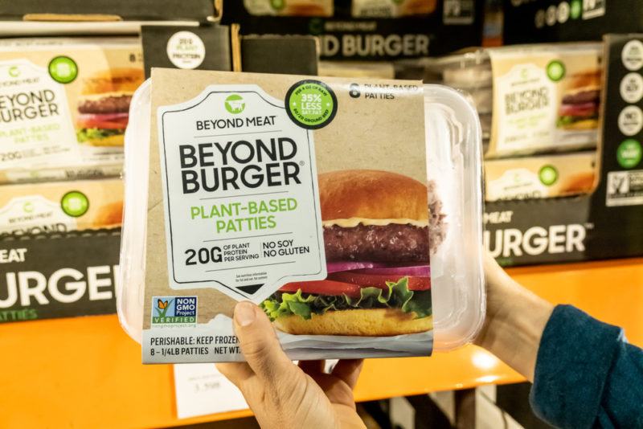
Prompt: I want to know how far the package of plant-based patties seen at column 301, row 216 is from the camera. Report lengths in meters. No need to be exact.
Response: ~0.49 meters

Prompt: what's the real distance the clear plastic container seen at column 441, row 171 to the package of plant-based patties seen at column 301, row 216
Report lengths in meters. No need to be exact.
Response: ~0.12 meters

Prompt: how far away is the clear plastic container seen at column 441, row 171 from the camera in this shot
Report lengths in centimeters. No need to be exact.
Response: ~55 centimeters

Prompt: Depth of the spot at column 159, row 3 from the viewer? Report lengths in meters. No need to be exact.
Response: ~0.60 meters

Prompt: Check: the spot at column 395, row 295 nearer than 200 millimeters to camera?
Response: No

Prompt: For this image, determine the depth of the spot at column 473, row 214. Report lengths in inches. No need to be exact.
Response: ~22 inches

